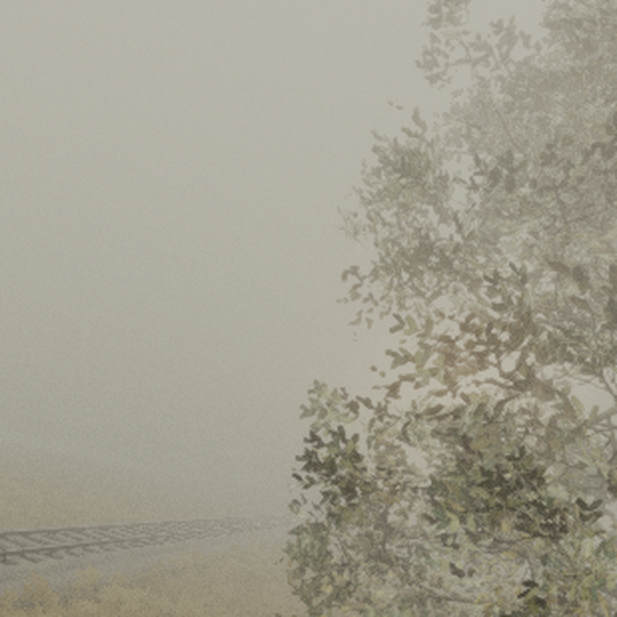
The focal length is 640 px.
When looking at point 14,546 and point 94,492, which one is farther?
point 94,492

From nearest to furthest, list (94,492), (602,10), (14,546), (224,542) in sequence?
(602,10), (14,546), (224,542), (94,492)

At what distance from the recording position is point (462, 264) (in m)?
10.8

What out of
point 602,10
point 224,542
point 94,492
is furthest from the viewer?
point 94,492

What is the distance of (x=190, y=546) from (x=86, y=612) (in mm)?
11935

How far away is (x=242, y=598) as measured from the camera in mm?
20559

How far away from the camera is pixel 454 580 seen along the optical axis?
13013 mm

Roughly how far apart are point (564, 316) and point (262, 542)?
89.2 feet

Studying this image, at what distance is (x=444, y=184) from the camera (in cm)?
1134

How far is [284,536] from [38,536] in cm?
2323

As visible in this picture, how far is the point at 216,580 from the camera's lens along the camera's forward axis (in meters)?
21.9

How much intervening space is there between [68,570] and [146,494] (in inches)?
1069

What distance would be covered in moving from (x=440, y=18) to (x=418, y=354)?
6586 millimetres

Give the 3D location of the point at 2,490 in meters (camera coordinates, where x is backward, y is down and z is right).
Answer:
(-27.62, 8.61, -14.43)

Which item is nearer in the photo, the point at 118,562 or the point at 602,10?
the point at 602,10

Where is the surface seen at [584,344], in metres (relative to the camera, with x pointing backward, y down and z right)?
(-8.47, 0.51, 3.29)

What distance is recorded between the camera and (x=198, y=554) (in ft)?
78.2

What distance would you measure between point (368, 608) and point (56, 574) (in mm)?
9663

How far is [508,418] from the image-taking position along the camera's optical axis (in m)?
8.41
